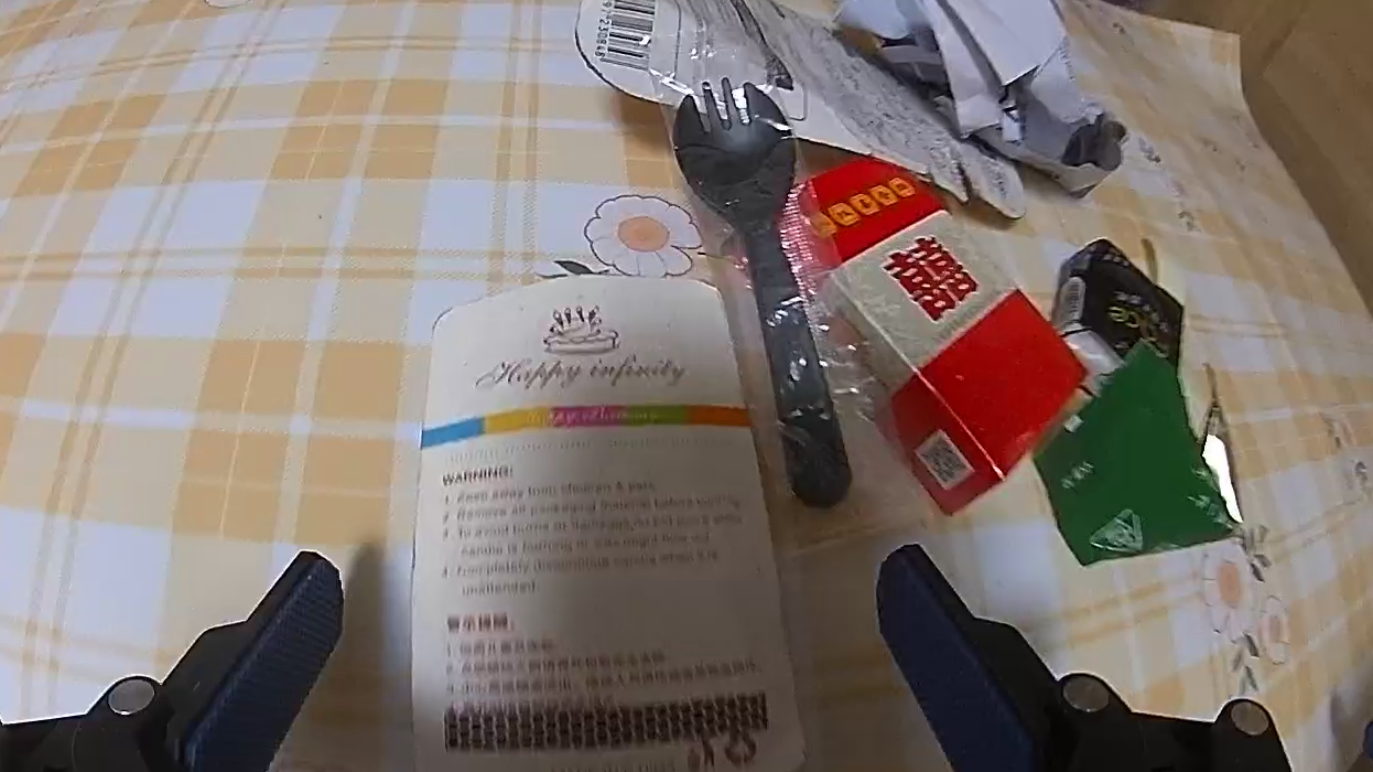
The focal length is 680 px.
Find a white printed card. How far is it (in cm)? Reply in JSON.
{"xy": [599, 543], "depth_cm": 12.0}
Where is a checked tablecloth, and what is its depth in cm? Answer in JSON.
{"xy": [114, 289], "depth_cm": 14.7}
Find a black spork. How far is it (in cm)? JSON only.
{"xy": [764, 277], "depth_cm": 15.0}
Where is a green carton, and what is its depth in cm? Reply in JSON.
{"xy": [1134, 464], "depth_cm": 12.4}
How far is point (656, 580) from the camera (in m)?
0.117
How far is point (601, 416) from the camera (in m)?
0.134
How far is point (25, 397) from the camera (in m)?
0.127
